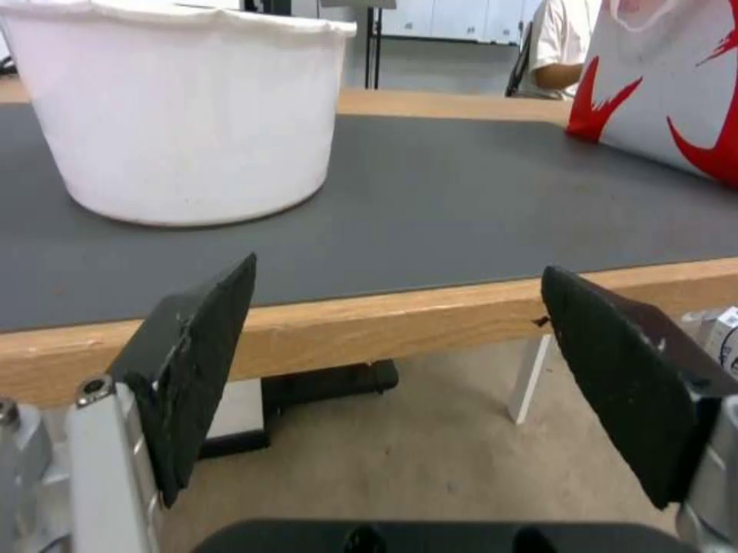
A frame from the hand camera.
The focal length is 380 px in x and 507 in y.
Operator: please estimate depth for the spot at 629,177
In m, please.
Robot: ~0.412 meters.
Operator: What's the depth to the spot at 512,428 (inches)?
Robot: ~47.8 inches.
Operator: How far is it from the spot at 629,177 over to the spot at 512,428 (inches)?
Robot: ~37.0 inches.
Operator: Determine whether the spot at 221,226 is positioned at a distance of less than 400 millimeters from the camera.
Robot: Yes.
